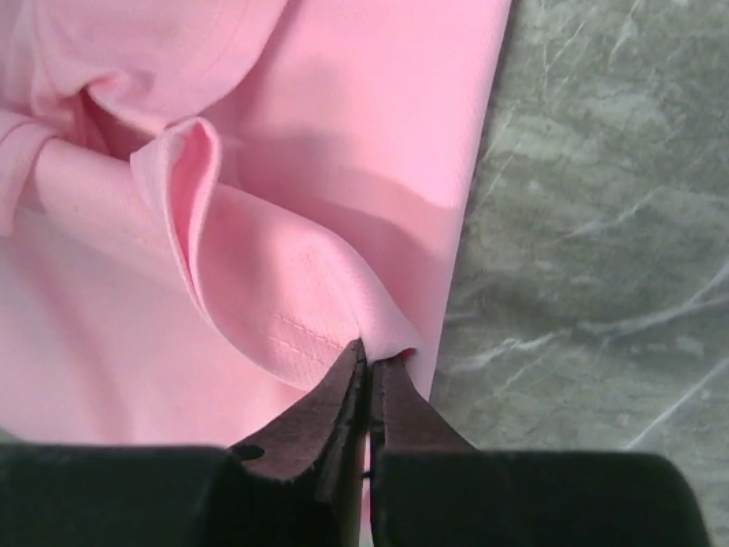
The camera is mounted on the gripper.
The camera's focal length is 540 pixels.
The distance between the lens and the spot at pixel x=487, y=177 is 6.5 inches.
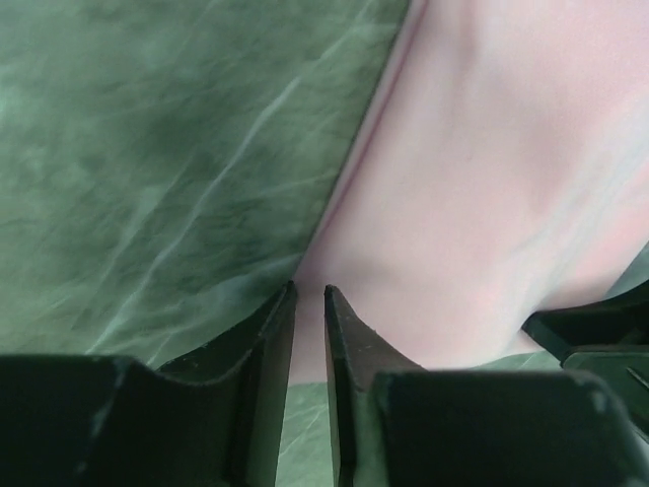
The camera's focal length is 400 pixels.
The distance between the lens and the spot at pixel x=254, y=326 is 3.9 inches.
